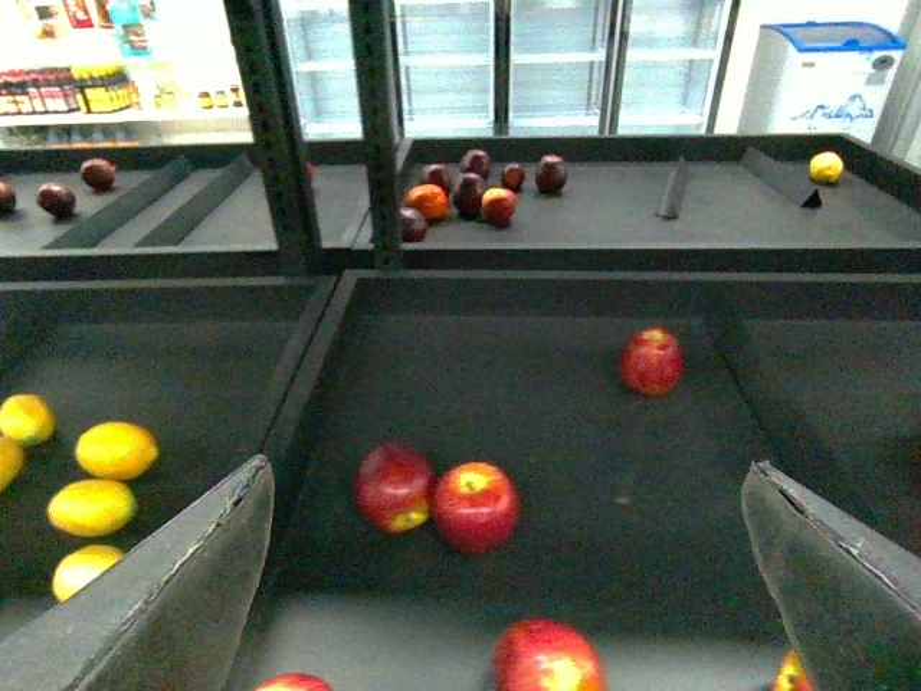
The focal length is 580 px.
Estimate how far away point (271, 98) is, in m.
0.807
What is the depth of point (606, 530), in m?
0.606
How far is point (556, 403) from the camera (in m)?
0.778
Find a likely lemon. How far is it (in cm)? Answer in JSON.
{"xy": [26, 418], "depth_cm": 72.6}
